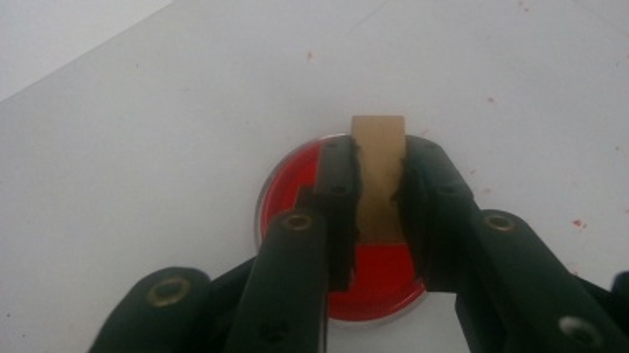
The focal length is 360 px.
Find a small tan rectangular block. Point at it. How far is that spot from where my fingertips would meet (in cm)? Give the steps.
Where the fingertips would meet: pixel (376, 177), depth ≈ 11.2 cm
Small tan rectangular block: pixel (376, 129), depth ≈ 10.8 cm
Forward = object depth - fingertip depth = 10.8 - 11.2 = -0.4 cm
Right of the fingertips ≈ 0.0 cm
Down from the fingertips ≈ -1.5 cm
Straight-line distance = sqrt(forward^2 + right^2 + down^2) = sqrt((-0.4)^2 + 0.0^2 + (-1.5)^2) = 1.6 cm
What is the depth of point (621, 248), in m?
0.17
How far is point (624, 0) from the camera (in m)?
0.25
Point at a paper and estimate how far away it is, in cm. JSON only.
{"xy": [73, 0], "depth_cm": 18.6}
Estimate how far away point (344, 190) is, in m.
0.08
